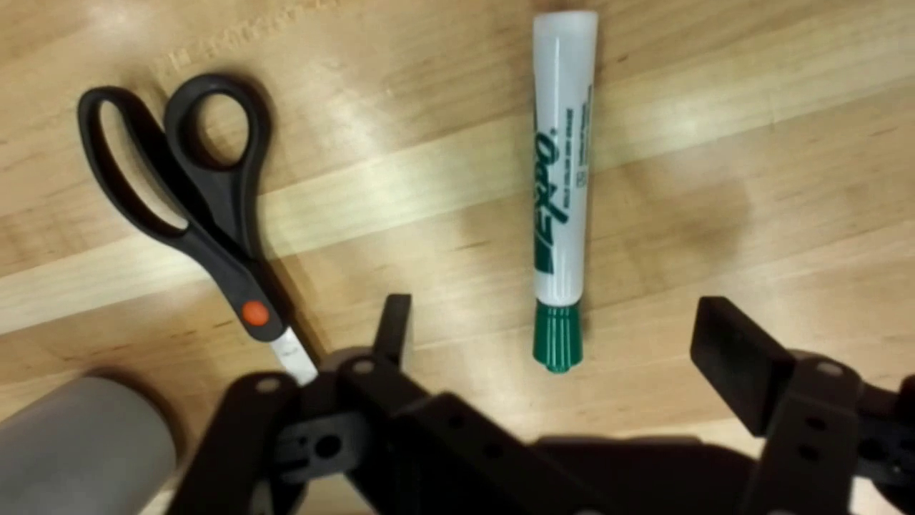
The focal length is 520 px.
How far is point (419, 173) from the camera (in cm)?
19.1
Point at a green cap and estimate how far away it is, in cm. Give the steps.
Pixel: (559, 337)
Endpoints: (534, 336), (582, 338)
Apparent size = sqrt((582 - 534)**2 + (338 - 336)**2) = 48 px
Real size ~ 1.7 cm
Distance = focal length * real size / apparent size = 520 * 1.7 / 48 = 18.4 cm
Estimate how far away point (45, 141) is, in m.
0.22
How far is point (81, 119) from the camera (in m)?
0.19
